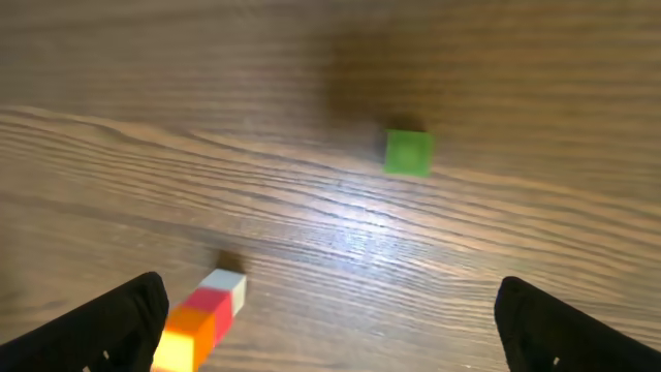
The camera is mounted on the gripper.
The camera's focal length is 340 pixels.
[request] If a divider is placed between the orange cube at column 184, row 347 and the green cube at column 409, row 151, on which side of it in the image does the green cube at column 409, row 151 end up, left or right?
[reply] right
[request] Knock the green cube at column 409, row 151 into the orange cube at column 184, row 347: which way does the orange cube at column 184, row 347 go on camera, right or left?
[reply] left
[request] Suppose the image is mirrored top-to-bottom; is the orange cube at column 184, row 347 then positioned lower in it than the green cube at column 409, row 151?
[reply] no
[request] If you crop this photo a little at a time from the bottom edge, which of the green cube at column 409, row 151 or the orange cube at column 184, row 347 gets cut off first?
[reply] the orange cube
